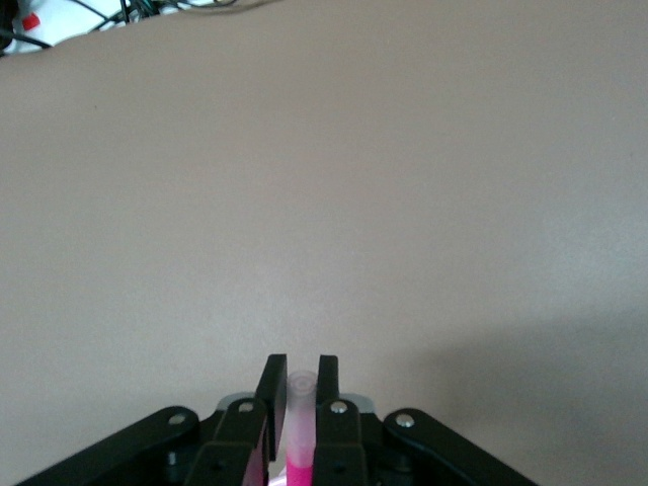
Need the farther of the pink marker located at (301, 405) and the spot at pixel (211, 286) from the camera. The spot at pixel (211, 286).
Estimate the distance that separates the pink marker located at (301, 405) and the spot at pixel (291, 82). Around 32.0 cm.
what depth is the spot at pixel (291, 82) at Around 38.0 cm.
